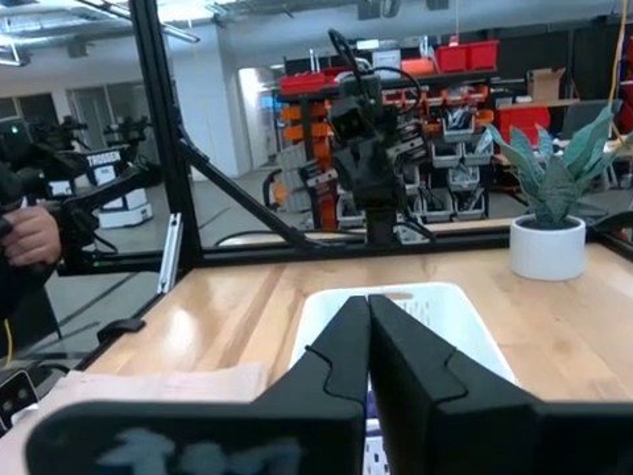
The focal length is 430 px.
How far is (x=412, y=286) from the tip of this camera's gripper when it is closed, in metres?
0.336

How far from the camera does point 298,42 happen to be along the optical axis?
16.577 ft

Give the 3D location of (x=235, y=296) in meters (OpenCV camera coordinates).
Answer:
(-0.130, 0.094, 0.687)

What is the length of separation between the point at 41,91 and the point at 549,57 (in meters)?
5.570

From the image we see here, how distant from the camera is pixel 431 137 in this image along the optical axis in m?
2.478

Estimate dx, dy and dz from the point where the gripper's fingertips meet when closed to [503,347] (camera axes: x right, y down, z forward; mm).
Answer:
(194, 103, 357)

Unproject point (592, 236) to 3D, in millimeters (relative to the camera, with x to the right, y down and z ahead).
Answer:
(493, -1, 745)

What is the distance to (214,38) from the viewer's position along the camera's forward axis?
512.3cm

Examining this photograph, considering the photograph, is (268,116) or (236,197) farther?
(268,116)

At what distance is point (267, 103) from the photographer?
5.319 metres

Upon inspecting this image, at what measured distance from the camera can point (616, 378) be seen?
0.393 m

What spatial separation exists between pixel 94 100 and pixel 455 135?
4.228 metres

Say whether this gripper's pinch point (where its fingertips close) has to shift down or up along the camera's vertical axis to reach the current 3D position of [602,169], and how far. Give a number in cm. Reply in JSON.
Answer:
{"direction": "up", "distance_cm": 11.5}

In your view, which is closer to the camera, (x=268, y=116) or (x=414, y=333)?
(x=414, y=333)

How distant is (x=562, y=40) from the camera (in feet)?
14.483

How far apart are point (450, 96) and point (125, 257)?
2.086 m

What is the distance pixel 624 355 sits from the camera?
425 millimetres

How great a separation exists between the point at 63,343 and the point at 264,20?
4091 millimetres

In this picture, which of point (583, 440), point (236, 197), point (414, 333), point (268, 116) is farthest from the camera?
point (268, 116)

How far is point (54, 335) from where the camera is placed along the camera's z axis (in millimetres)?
2649

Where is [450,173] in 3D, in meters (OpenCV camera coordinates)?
(0.798, -0.380, 2.523)

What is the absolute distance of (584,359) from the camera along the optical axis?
1.403 ft

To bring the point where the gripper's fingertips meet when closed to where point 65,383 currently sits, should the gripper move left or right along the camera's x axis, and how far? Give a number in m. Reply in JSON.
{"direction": "left", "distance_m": 0.286}

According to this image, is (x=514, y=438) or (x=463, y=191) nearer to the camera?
(x=514, y=438)

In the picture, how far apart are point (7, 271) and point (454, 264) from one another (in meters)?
0.672

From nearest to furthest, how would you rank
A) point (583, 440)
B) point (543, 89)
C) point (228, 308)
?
1. point (583, 440)
2. point (228, 308)
3. point (543, 89)

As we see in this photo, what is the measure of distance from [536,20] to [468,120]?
2917 mm
